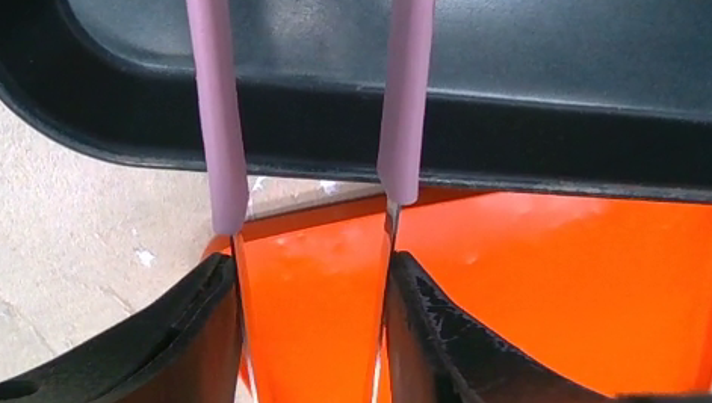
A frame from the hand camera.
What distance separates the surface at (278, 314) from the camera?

The depth is 248 mm.

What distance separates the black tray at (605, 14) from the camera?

The depth is 174 mm.

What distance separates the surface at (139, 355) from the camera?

The depth is 86 mm.

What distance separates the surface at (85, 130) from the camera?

The depth is 163 mm.

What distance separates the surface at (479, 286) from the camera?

The depth is 243 mm.

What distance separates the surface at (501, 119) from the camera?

The depth is 190 mm.

